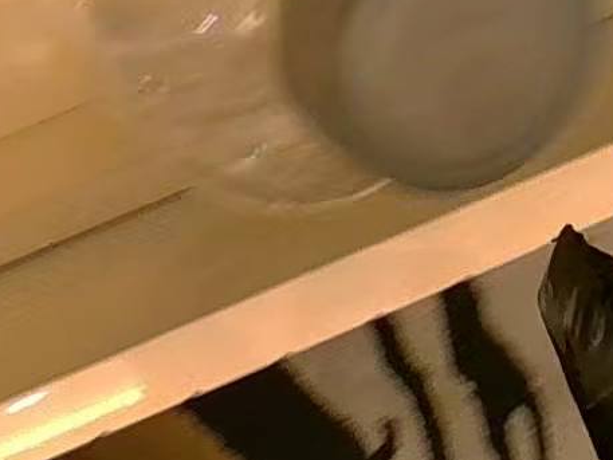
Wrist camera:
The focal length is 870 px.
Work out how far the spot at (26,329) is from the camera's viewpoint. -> 18.3 centimetres
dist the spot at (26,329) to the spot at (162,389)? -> 3.5 centimetres
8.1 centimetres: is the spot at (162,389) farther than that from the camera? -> Yep
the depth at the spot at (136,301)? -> 18.3 centimetres
